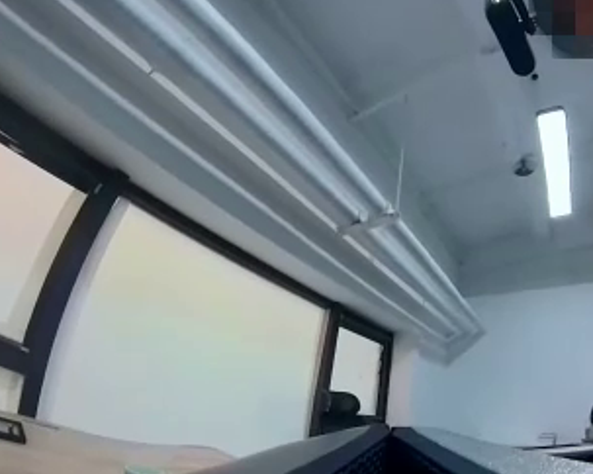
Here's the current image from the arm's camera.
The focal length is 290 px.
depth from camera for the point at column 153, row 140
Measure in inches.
51.9 inches.
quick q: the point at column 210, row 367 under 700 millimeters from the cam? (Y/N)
N.
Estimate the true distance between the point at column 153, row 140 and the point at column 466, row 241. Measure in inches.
I'd say 144.8 inches.
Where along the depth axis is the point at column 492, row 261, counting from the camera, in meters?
Close to 3.282 meters.
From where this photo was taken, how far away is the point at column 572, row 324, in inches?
That's 84.3 inches.
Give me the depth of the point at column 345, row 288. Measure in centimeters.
Close to 204.1 centimeters.
